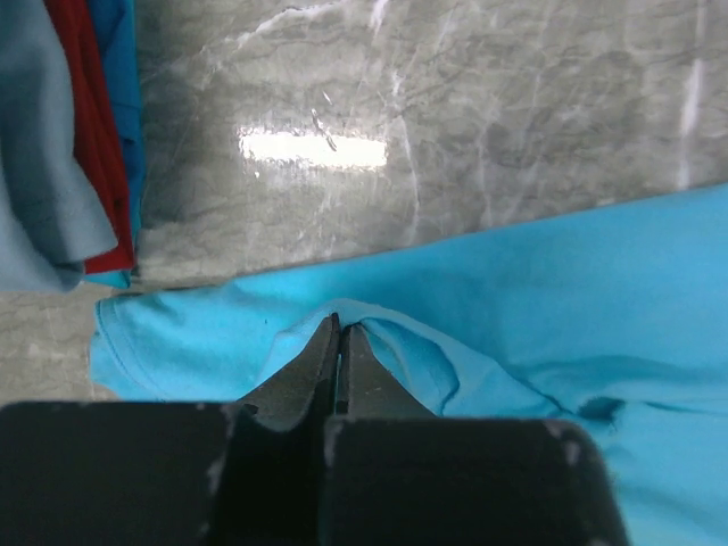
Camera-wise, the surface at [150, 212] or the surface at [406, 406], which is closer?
The surface at [406, 406], it seems.
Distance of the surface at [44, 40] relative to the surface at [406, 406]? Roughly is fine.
Estimated: 16 centimetres.
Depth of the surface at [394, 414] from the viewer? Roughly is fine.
7 centimetres.
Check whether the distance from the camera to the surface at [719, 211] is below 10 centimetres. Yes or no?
no
